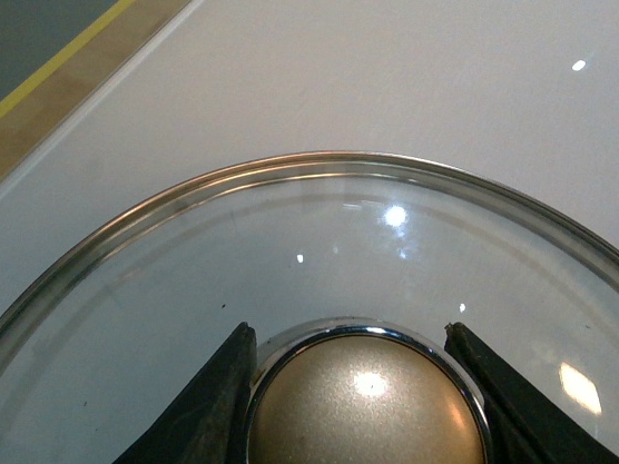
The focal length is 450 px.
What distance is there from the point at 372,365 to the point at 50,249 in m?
0.166

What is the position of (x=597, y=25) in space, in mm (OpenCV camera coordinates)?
(163, -117, 254)

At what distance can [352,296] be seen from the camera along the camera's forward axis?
16.8 cm

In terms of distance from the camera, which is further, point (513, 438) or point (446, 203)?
point (446, 203)

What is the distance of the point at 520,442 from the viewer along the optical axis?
2.65 inches

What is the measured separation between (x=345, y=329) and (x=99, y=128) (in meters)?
0.197

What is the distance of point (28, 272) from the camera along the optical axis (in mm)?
185

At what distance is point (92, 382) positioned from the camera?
0.499 ft

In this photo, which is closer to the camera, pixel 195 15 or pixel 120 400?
pixel 120 400

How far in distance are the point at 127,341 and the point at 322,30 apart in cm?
20.1

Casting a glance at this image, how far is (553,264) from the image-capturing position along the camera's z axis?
167 millimetres

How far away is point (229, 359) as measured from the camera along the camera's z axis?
0.081 m

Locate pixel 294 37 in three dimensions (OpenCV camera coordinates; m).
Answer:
(-0.009, -0.113, 0.260)

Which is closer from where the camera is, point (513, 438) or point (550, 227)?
point (513, 438)

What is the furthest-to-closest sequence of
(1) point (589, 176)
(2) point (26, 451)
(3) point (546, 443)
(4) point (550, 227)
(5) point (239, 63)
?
(5) point (239, 63) > (1) point (589, 176) > (4) point (550, 227) > (2) point (26, 451) > (3) point (546, 443)

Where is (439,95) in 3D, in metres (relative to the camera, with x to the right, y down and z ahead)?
(0.067, -0.070, 0.231)

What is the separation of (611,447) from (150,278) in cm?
16.6

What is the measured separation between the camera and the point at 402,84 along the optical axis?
0.236 m

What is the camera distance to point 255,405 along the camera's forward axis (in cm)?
7.5

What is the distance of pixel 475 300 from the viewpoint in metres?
0.163

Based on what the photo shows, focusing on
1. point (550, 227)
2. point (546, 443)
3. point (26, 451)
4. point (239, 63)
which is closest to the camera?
point (546, 443)

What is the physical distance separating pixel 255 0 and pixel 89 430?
253mm

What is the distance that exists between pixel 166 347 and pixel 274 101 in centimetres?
13.6
